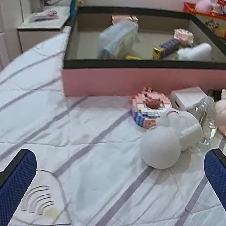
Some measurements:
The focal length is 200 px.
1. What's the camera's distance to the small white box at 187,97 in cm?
About 26.9 centimeters.
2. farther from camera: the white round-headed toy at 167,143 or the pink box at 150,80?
The more distant is the pink box.
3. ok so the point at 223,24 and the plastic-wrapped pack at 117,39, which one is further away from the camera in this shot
the point at 223,24
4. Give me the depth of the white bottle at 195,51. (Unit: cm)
29.7 centimeters.
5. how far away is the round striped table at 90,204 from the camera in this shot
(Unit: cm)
Its depth is about 18.0 centimeters.
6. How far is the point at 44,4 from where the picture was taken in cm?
Close to 130.4 centimeters.
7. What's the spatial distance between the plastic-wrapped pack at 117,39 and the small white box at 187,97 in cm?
It's about 13.4 centimeters.
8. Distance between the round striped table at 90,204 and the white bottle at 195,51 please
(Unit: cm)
approx 26.9 centimeters
